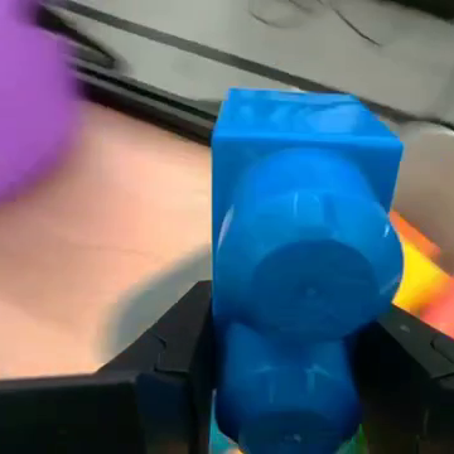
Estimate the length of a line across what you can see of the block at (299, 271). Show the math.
True size ≈ 3.1 cm
Endpoints: (212, 271), (401, 271)
Size in the image = 401 − 212 = 189 px
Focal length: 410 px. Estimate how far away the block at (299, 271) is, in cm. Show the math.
Distance from the camera = focal length × true size ÷ size in the image = 410 × 3.1 ÷ 189 = 6.7 cm
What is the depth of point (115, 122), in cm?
30.8
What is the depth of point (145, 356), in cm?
6.6
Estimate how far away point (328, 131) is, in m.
0.07
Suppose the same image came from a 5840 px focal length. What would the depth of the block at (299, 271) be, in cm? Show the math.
Distance from the camera = focal length × true size ÷ size in the image = 5840 × 3.1 ÷ 189 = 95.8 cm
